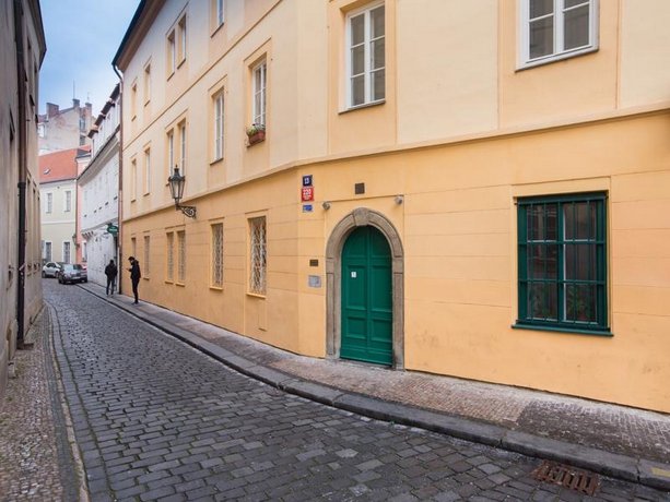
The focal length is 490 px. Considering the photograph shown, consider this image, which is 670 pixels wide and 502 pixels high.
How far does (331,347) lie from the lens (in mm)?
8281

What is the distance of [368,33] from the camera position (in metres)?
8.27

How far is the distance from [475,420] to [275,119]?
261 inches

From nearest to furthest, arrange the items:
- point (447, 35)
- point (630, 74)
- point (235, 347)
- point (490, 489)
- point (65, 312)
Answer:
point (490, 489) → point (630, 74) → point (447, 35) → point (235, 347) → point (65, 312)

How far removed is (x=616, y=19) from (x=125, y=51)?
20.6 m

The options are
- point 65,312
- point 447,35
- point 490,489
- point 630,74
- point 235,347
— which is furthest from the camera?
point 65,312

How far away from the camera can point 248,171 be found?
1070cm

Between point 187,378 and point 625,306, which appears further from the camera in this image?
point 187,378

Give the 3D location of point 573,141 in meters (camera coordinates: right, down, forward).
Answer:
(2.93, -1.35, 6.08)

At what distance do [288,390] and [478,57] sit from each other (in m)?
5.33

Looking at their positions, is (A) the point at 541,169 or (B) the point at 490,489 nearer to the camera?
(B) the point at 490,489

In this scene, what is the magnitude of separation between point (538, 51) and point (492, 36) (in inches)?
25.3

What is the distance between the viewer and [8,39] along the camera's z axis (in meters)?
7.29

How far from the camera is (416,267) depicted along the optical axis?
741 centimetres

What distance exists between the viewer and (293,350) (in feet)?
28.9

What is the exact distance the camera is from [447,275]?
279 inches

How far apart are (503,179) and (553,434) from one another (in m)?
3.25

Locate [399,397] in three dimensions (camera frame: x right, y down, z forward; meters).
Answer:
(0.82, 1.86, 6.27)

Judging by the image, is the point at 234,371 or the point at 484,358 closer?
the point at 484,358

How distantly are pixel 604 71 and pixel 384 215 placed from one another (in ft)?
11.3

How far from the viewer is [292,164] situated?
28.9 ft

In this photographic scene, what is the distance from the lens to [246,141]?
1081 cm

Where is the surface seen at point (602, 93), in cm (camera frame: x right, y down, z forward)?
(320, -189, 591)
